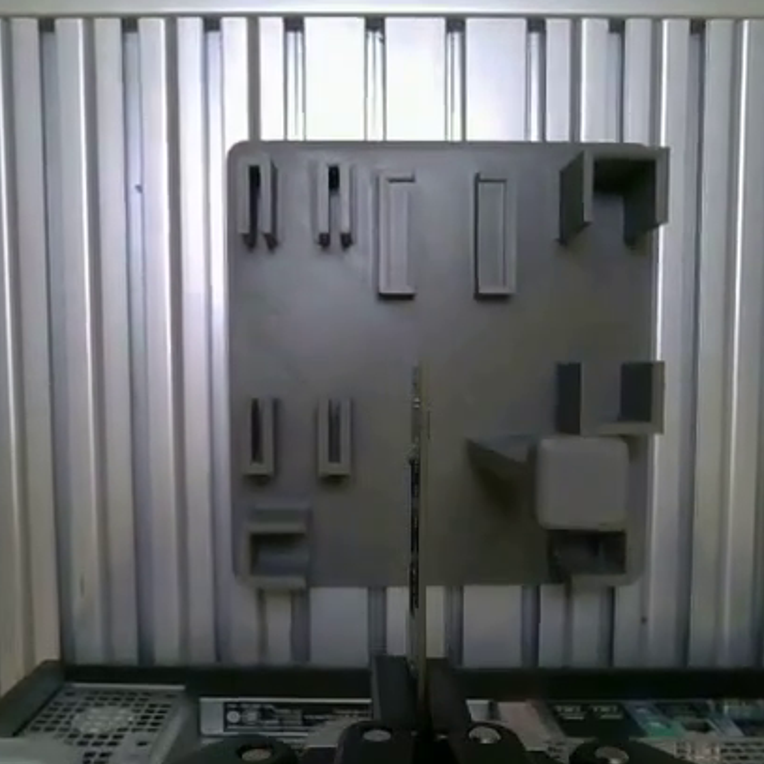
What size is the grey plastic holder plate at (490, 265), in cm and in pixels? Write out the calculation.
True span ≈ 21.4 cm
Edge pixels: (446, 145), (446, 582)
Span in pixels = 582 − 145 = 437 px
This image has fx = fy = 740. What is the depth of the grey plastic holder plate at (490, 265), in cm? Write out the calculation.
Depth = focal length × true span ÷ span in pixels = 740 × 21.4 ÷ 437 = 36.2 cm
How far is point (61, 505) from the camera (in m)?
0.371
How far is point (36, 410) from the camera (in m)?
0.366
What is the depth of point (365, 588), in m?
0.378
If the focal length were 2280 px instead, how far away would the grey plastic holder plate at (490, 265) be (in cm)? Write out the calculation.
Depth = focal length × true span ÷ span in pixels = 2280 × 21.4 ÷ 437 = 111.7 cm
